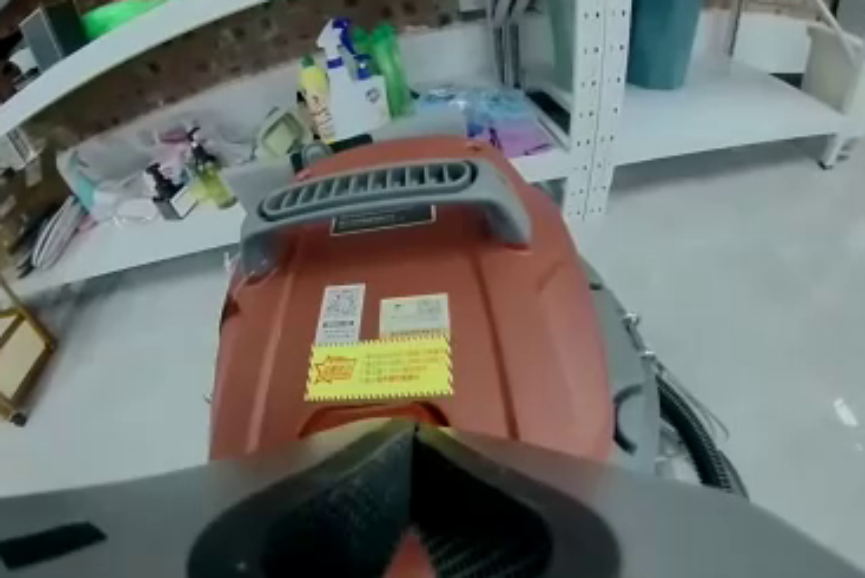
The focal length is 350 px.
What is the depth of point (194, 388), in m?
0.664
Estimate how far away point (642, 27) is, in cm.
72.2
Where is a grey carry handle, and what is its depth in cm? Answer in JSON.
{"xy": [364, 196], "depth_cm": 15.2}
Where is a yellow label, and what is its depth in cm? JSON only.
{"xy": [411, 366], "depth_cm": 13.6}
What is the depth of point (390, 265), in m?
0.174
